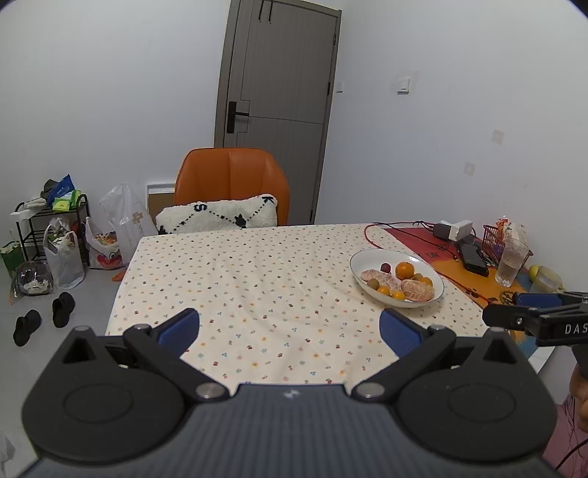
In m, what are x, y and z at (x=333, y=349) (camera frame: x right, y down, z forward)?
(0.063, 0.152, 0.376)

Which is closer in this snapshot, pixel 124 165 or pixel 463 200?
pixel 463 200

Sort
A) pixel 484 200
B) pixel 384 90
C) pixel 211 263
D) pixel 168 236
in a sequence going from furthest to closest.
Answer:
pixel 384 90, pixel 484 200, pixel 168 236, pixel 211 263

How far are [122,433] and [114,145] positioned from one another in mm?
2091

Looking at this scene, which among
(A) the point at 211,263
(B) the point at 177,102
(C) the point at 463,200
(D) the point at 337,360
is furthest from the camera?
(B) the point at 177,102

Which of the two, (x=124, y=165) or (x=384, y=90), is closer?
(x=384, y=90)

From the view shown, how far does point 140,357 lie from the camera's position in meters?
0.073

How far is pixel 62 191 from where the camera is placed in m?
1.422

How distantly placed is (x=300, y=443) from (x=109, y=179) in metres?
2.151

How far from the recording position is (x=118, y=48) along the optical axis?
48.78 inches

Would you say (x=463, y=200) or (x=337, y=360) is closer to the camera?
(x=337, y=360)

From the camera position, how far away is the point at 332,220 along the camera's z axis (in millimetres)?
2123

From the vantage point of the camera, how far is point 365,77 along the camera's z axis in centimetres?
153.1

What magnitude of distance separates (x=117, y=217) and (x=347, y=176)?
5.314ft

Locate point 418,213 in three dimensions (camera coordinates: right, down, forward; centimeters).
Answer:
(65.5, -16.2, 128.8)

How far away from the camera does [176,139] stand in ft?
5.669

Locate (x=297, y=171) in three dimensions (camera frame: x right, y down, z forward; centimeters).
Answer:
(5.5, -60.0, 216.8)

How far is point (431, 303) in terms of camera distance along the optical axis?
1.640 feet

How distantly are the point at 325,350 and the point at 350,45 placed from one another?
209.4cm

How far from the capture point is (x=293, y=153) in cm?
208.3

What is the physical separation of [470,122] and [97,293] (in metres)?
2.257

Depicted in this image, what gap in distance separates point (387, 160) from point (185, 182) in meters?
1.114

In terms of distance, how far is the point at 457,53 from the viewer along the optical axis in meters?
0.850
